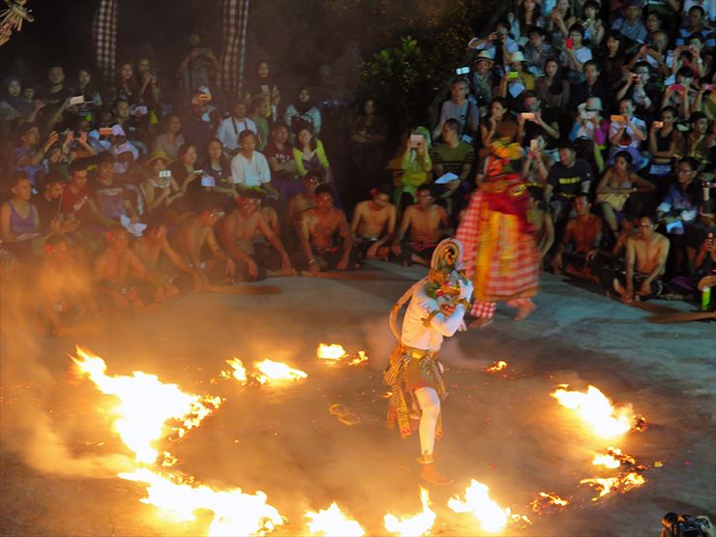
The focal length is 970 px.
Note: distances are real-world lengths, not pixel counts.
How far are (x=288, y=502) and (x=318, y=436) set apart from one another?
0.99m

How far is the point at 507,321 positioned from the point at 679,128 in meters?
4.13

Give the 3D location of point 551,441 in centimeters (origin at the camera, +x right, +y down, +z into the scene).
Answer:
(138, 123, 686)

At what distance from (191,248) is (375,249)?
244cm

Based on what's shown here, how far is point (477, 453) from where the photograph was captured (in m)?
6.64

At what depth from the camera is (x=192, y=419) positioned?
7.16m

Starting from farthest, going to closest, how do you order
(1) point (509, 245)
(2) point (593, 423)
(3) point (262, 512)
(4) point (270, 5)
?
(4) point (270, 5)
(1) point (509, 245)
(2) point (593, 423)
(3) point (262, 512)

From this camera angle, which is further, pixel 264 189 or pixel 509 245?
pixel 264 189

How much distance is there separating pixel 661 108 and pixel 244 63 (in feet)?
20.1

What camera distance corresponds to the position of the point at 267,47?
15.5 m

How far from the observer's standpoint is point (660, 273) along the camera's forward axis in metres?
10.4

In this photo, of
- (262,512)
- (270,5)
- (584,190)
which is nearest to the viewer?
(262,512)

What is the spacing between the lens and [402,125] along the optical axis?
15.0m

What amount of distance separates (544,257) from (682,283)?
1761 millimetres

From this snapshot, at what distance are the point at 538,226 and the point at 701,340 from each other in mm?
2877

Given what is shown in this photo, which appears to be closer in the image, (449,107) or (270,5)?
(449,107)

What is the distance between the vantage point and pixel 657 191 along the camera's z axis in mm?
11672

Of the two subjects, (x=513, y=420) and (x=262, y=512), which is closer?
(x=262, y=512)

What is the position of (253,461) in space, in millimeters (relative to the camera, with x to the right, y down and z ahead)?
(-703, 1289, 6473)

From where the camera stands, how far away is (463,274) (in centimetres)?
634

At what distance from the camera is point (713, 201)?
11094 mm

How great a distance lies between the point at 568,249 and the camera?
37.5ft

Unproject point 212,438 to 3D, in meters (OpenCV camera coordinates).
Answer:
(-1.03, 1.20, 6.82)
